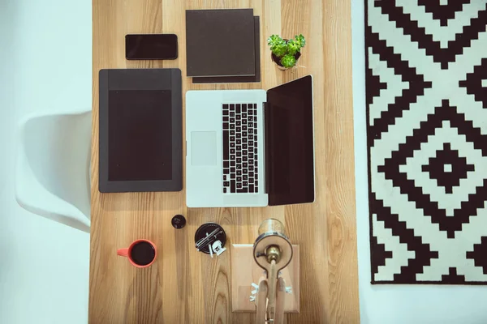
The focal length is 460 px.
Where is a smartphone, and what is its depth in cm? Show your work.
Pixel: (151, 46)
Edge pixels: (125, 46), (177, 47)
Size in the image = √((177 − 125)² + (47 − 46)²) = 52 px
Actual size ≈ 16.1 cm
Depth = focal length × actual size / size in the image = 460 × 16.1 / 52 = 142.4 cm
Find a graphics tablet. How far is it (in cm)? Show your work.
Pixel: (140, 130)
Edge pixels: (140, 190), (141, 69)
Size in the image = √((141 − 140)² + (190 − 69)²) = 121 px
Actual size ≈ 37.1 cm
Depth = focal length × actual size / size in the image = 460 × 37.1 / 121 = 141.0 cm
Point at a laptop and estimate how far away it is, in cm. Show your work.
Pixel: (249, 147)
Edge pixels: (186, 172), (312, 121)
Size in the image = √((312 − 186)² + (172 − 121)²) = 136 px
Actual size ≈ 41.2 cm
Depth = focal length × actual size / size in the image = 460 × 41.2 / 136 = 139.4 cm
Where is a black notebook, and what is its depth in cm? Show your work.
Pixel: (220, 42)
Edge pixels: (186, 40), (254, 44)
Size in the image = √((254 − 186)² + (44 − 40)²) = 68 px
Actual size ≈ 20.9 cm
Depth = focal length × actual size / size in the image = 460 × 20.9 / 68 = 141.4 cm
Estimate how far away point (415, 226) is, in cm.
190.5
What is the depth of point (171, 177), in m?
1.404
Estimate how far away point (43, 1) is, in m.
1.945
